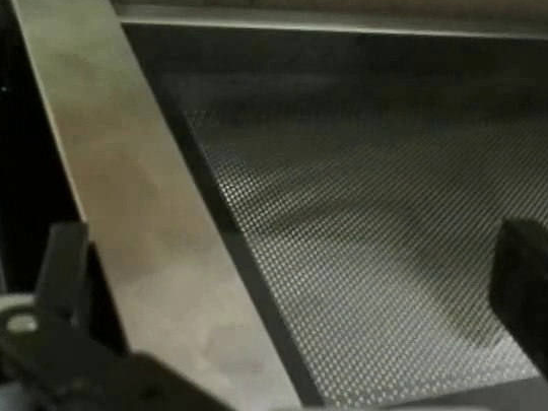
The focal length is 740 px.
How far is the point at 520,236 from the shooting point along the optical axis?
0.526ft

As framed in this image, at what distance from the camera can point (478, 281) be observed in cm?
28.3

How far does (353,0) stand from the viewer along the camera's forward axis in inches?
15.60

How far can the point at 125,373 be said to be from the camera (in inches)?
3.71

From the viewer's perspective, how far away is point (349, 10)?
0.401 metres

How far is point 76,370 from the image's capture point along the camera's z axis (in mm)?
98

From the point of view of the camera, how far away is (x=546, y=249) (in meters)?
0.152

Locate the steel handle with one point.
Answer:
(124, 165)

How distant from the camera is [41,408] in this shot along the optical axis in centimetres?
10.6

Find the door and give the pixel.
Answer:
(366, 216)
